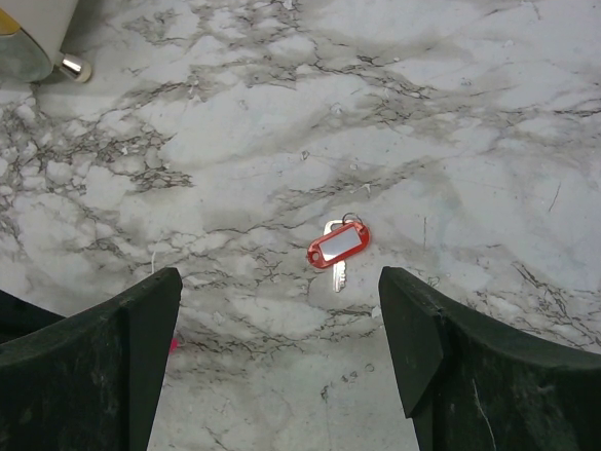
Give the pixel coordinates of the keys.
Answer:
(338, 246)

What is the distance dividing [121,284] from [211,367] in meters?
0.12

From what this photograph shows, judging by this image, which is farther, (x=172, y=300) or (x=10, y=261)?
(x=10, y=261)

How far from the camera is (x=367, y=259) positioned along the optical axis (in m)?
0.29

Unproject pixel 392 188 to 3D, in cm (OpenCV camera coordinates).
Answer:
(6.7, -2.7, 29.6)

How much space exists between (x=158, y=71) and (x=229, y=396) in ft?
1.02

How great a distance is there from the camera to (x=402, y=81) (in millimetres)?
313

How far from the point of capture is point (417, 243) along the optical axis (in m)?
0.28

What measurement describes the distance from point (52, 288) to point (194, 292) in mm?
156

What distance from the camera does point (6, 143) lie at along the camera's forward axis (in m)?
0.45

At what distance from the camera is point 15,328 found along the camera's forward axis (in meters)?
0.22

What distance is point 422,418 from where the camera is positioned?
105 mm

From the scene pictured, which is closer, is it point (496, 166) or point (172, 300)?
point (172, 300)

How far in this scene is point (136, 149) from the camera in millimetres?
383

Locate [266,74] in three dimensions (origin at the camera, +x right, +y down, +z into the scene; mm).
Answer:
(-30, -133, 355)

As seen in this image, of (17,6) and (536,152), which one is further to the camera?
(17,6)

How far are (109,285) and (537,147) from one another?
35.7cm

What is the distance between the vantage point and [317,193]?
0.31 meters
